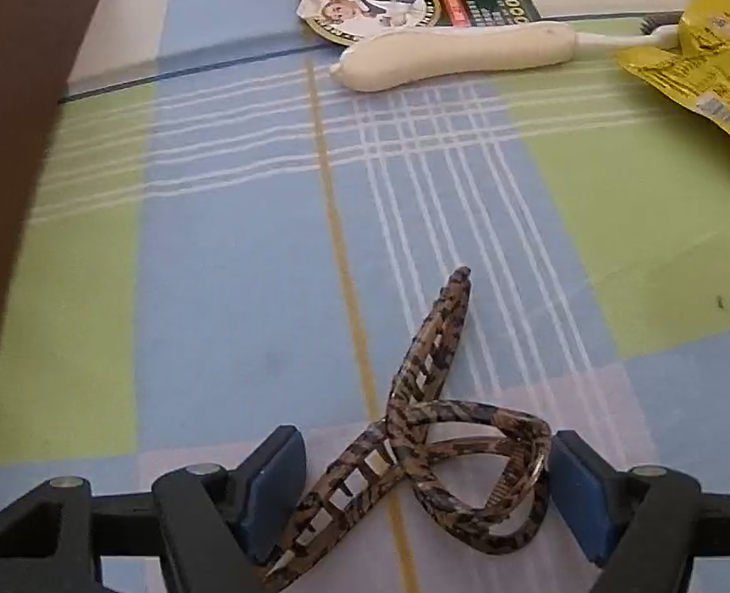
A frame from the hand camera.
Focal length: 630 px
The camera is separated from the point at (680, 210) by 21 cm.
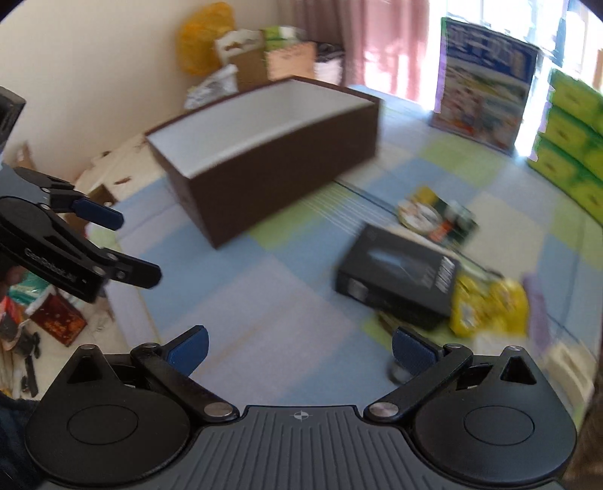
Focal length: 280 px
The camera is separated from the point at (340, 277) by 29 cm.
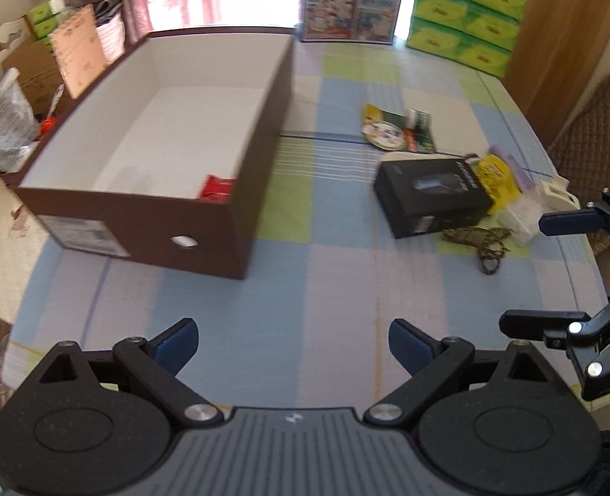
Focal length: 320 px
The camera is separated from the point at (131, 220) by 23 cm.
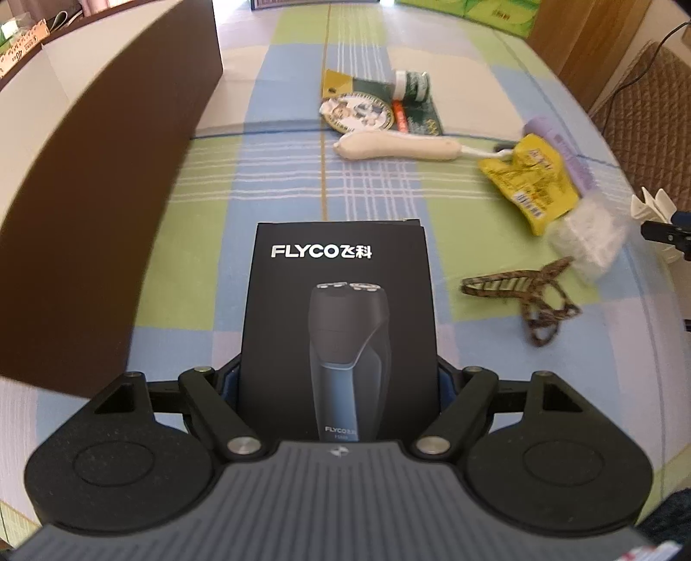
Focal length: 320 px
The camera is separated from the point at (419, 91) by 26 cm.
